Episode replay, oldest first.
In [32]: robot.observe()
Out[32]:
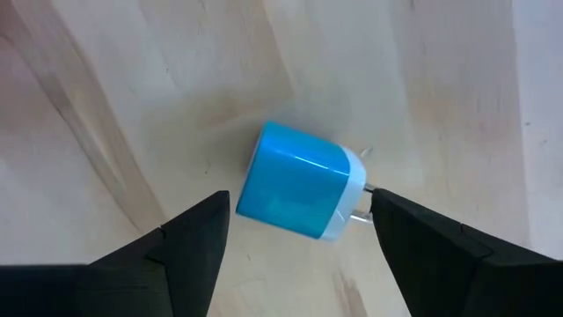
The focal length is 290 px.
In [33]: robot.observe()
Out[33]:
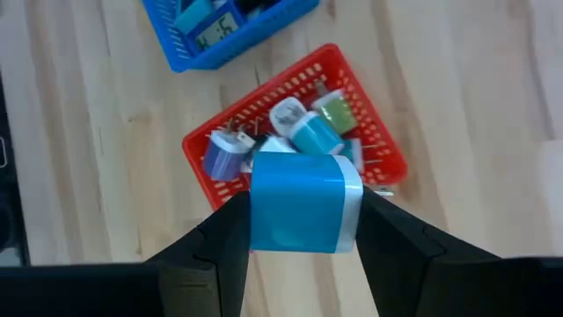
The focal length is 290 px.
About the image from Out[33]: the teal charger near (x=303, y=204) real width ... 3.7 centimetres
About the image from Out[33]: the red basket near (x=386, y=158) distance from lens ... 21.9 centimetres
